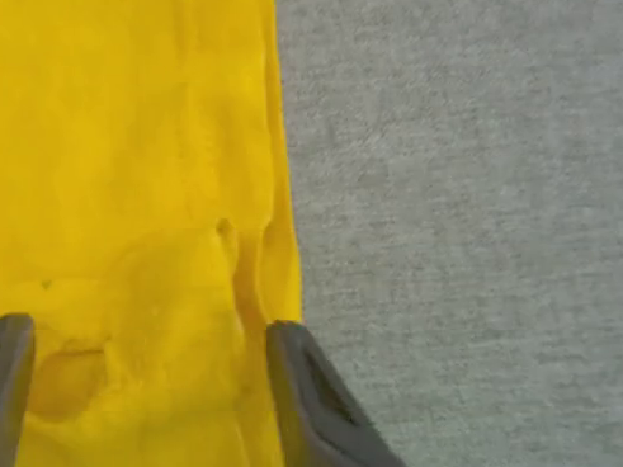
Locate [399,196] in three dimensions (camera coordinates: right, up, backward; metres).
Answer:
(0.015, 0.007, -0.126)

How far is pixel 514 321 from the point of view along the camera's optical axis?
122mm

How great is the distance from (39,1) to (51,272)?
0.06 metres

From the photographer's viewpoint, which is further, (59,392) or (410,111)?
(410,111)

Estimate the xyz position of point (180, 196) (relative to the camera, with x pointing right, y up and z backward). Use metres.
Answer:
(-0.024, 0.007, -0.119)

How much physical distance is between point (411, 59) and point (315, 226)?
3.9 centimetres

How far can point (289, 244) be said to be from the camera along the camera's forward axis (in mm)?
119

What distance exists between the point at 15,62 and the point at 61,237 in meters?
0.04

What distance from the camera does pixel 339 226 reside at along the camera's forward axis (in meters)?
0.12

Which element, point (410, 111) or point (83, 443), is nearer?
point (83, 443)

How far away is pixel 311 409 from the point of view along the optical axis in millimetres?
89

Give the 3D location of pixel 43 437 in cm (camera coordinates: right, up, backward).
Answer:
(-4.7, -3.7, -10.4)

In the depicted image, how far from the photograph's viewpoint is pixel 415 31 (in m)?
0.14

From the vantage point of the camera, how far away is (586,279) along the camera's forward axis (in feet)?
0.41

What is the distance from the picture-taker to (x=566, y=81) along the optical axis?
135mm

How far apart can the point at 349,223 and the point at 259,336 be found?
27mm

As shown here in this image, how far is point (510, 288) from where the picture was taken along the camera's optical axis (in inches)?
4.84

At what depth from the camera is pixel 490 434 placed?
0.12m

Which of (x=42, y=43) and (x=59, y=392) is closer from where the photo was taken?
(x=59, y=392)

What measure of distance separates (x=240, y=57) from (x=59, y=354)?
0.07 m

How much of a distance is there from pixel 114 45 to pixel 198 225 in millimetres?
46
